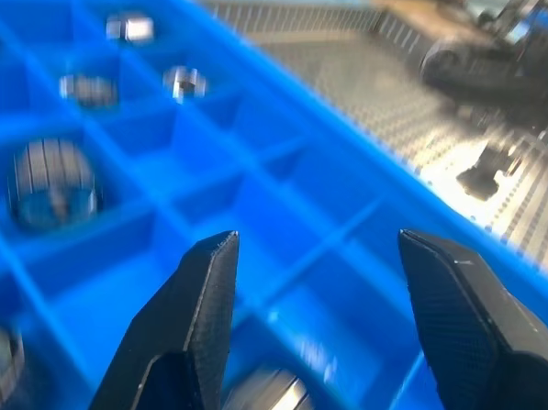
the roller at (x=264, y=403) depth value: 10.4 cm
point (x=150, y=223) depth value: 14.4 cm
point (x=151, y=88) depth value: 19.5 cm
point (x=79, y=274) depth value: 13.3 cm
